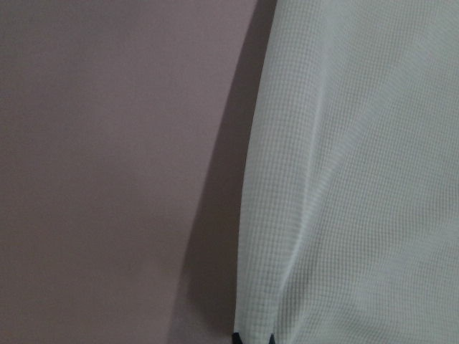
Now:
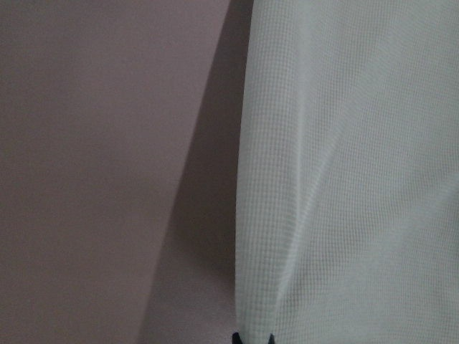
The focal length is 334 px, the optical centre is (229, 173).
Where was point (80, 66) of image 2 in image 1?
[82, 92]
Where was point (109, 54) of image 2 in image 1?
[115, 79]
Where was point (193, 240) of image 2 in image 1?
[209, 293]
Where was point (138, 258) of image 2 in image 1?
[144, 316]
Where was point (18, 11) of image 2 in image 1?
[11, 29]
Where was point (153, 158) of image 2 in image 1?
[163, 197]
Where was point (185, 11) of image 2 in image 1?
[201, 31]
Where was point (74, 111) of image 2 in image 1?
[73, 144]
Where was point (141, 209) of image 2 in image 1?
[149, 258]
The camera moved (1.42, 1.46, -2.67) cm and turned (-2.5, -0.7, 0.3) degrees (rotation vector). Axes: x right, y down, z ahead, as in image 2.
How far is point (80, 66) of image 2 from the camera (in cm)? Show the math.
Same point in image 1: (82, 92)
Lens distortion: small
Without the rotation = (82, 92) rotated by (2.5, 0.7, -0.3) degrees = (85, 78)
Disparity in y = 78 - 66 = 12 px
Pixels from centre = 78 - 173 = -95 px
Depth = (focal length * move down - pixels from centre * move ahead) / disparity = (334 * 1.46 - (-95) * (-2.67)) / 12 = (487.64 - 253.65) / 12 = 233.99 / 12 = 19.5 cm
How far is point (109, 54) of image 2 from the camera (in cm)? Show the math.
Same point in image 1: (115, 79)
Lens distortion: small
Without the rotation = (115, 79) rotated by (2.5, 0.7, -0.3) degrees = (118, 64)
Disparity in y = 64 - 54 = 10 px
Pixels from centre = 64 - 173 = -109 px
Depth = (focal length * move down - pixels from centre * move ahead) / disparity = (334 * 1.46 - (-109) * (-2.67)) / 10 = (487.64 - 291.03) / 10 = 196.61 / 10 = 19.7 cm
